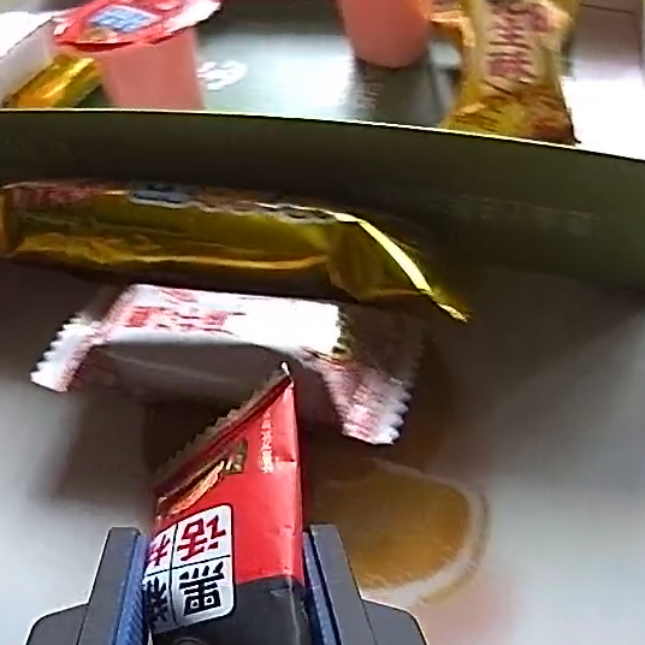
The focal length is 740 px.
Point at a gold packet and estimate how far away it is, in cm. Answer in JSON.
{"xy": [113, 230], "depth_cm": 16.8}
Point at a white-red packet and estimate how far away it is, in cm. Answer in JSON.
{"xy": [160, 344], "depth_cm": 14.6}
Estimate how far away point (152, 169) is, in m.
0.178
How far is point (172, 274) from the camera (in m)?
0.162
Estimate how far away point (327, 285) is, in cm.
14.7
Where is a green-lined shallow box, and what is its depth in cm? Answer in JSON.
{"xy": [308, 78], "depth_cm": 22.6}
